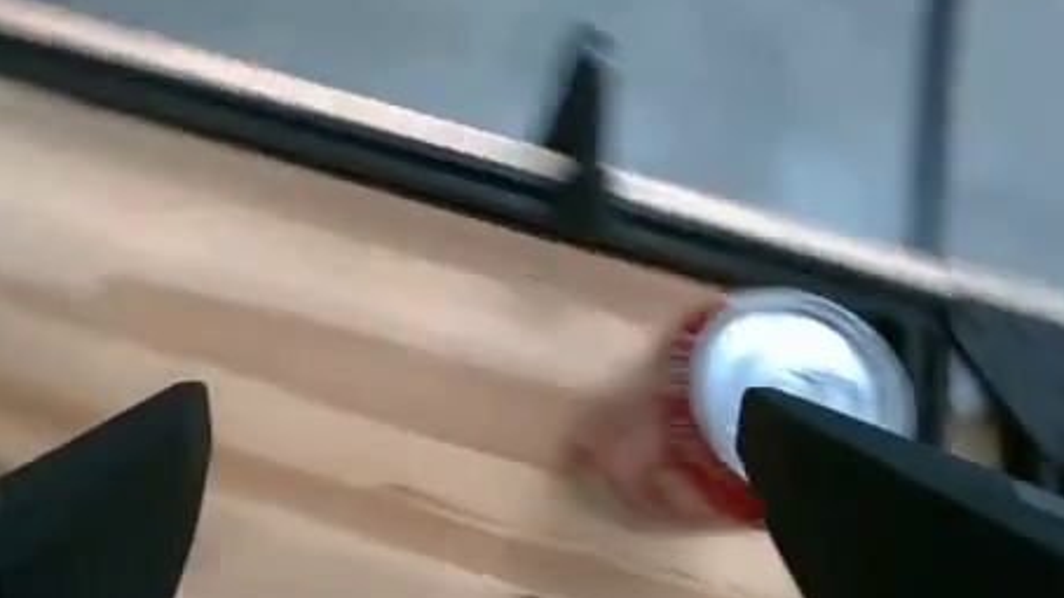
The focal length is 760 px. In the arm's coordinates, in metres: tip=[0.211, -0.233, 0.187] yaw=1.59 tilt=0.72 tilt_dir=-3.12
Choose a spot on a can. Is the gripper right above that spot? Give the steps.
Can: at (783, 350)
Spot straight below the gripper: (445, 511)
Offset right in the image ≈ 0.084 m
Offset up in the image ≈ 0.032 m
Image right, in the arm's axes = (cos(yaw), sin(yaw)) = (cos(1.59), sin(1.59)) = (-0.019, 1.000)
Image up, in the arm's axes = (-sin(yaw), cos(yaw)) = (-1.000, -0.019)
Move = offset right · image right + offset up · image up = 0.084 · (-0.019, 1.000) + 0.032 · (-1.000, -0.019) = (-0.034, 0.083) m
Goal = tip + move = (0.211, -0.233) + (-0.034, 0.083) = (0.177, -0.150) m
Length of the move = √((-0.034)² + 0.083²) = 0.090 m
Lined up (within 0.02 m)? 0.090 ≥ 0.02, so no
